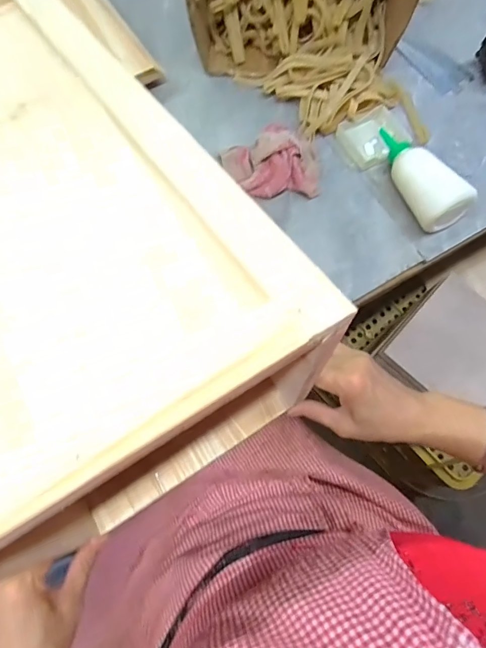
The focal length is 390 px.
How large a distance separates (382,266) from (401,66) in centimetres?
33.5

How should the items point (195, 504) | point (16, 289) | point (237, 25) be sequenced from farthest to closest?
point (237, 25) > point (195, 504) > point (16, 289)

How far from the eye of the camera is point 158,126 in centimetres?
24.9

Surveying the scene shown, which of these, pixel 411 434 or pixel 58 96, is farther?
pixel 411 434

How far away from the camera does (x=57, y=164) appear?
0.262 meters

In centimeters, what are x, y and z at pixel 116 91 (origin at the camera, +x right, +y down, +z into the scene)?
(-8.7, -15.9, 26.8)

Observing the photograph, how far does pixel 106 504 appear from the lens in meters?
0.384

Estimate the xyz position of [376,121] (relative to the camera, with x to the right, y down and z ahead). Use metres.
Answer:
(0.183, -0.279, 0.541)

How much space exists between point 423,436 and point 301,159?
354 mm

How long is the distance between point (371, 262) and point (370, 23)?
347mm

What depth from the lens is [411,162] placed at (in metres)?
0.477

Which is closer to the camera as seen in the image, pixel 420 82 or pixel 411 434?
pixel 411 434

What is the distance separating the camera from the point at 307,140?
1.709ft

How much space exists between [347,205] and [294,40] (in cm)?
23.9

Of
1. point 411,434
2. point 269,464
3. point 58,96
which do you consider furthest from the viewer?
point 269,464

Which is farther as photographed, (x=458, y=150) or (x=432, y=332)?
(x=432, y=332)

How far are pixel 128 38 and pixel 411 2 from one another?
0.376 meters

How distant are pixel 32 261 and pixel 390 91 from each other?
0.533 metres

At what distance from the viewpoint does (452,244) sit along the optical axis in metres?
0.491

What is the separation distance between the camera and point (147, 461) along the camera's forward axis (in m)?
0.392

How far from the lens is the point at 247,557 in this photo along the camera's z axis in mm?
331

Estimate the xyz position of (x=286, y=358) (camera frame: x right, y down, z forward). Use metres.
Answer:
(0.021, 0.017, 0.188)

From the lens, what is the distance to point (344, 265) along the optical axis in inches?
18.94
